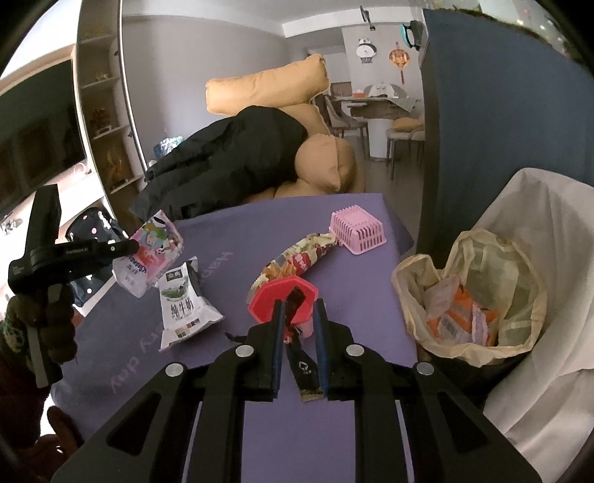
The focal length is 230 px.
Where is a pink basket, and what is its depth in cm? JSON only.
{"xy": [356, 229], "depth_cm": 30.0}
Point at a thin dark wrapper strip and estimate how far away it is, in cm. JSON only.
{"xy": [303, 366], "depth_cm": 16.0}
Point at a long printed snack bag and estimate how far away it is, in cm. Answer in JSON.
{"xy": [297, 256], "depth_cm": 27.3}
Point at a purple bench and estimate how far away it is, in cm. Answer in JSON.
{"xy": [334, 427], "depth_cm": 13.4}
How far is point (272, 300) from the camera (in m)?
0.237
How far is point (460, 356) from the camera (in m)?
0.158
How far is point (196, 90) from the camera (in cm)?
192.0
